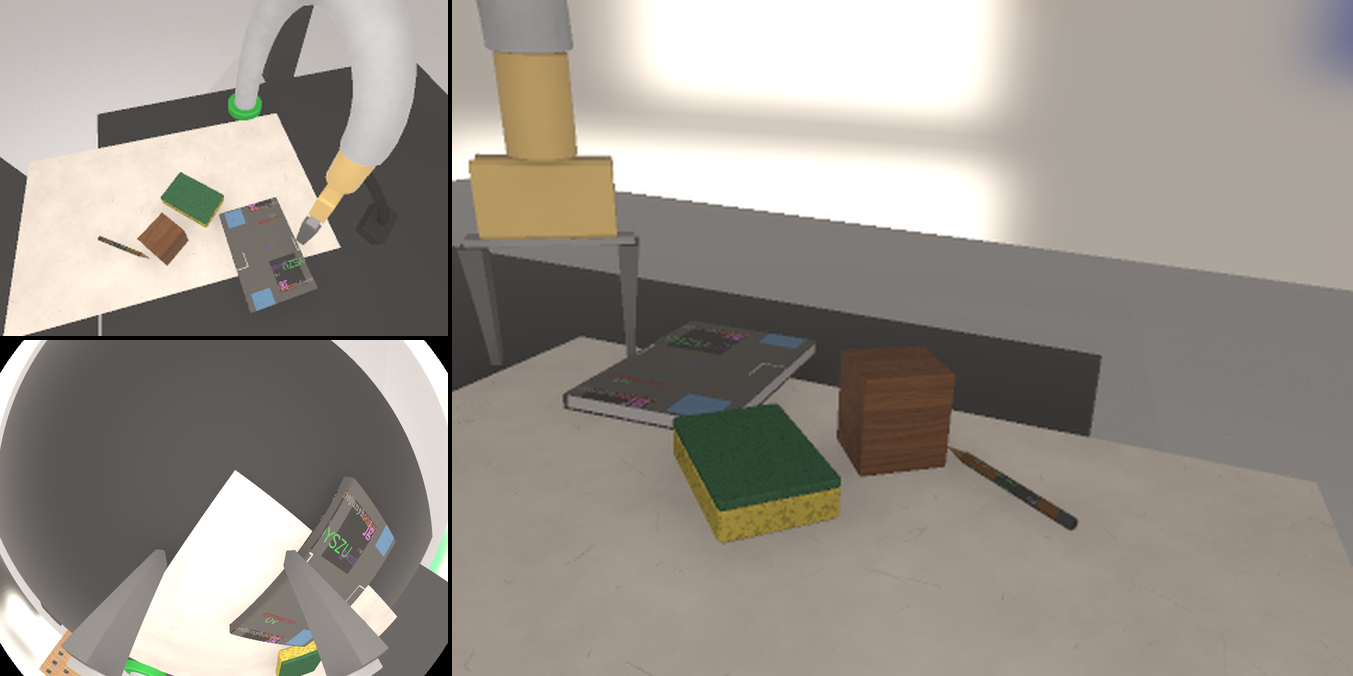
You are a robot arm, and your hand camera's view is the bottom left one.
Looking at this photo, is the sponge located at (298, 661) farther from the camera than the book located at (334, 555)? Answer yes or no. yes
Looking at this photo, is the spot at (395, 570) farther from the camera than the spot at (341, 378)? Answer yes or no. yes
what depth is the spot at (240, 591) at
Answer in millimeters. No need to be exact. The spot at (240, 591) sits about 134 mm away.
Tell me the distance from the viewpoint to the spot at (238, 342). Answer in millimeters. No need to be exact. Looks like 88 mm.
